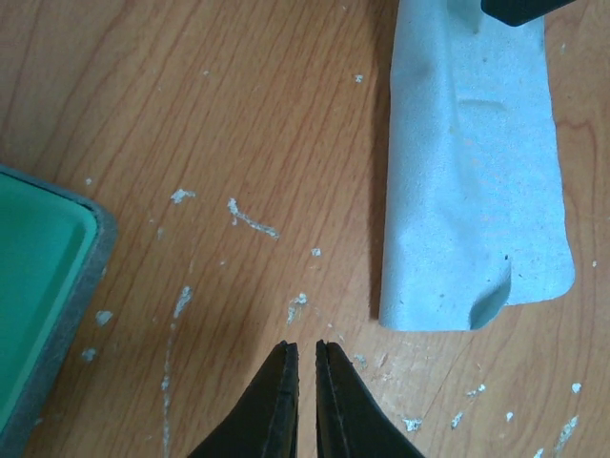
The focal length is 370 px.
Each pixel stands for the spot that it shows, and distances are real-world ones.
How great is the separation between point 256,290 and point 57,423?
0.073 metres

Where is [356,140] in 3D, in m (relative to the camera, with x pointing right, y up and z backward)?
(0.020, 0.032, -0.133)

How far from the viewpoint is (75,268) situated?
10.2cm

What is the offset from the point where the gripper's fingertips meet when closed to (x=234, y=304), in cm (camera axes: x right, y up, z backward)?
(-2.4, 1.0, -2.9)

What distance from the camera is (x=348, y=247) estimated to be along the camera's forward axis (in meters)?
0.131

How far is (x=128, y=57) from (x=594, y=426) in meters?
0.217

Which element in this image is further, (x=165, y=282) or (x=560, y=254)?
(x=560, y=254)

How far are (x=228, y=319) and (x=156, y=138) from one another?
0.210 ft

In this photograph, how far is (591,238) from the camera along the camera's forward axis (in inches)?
5.76

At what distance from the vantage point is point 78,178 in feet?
0.388

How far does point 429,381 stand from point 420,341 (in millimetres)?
15

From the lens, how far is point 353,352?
0.426 feet

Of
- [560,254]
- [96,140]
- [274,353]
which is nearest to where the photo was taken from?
[274,353]

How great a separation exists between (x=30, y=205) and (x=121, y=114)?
0.040m

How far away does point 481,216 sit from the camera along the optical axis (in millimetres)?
138

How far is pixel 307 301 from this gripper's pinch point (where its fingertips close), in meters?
0.034

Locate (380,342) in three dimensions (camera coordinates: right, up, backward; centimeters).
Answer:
(2.8, -3.9, -13.1)

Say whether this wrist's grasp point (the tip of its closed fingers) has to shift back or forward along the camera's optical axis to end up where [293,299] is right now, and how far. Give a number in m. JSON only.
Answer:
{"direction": "forward", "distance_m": 0.032}

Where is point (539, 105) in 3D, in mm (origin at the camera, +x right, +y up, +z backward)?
(93, 49, -144)

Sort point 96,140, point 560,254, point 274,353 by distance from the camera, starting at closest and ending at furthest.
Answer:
point 274,353 → point 96,140 → point 560,254

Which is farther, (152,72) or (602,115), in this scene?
(602,115)

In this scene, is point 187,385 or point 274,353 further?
point 187,385

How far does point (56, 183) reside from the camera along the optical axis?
4.62 inches

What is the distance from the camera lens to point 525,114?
0.469 feet

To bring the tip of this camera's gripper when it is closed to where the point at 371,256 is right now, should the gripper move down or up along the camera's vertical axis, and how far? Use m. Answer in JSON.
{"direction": "up", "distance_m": 0.026}

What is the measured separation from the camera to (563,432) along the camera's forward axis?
0.463 feet

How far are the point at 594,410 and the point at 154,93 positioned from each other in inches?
7.87
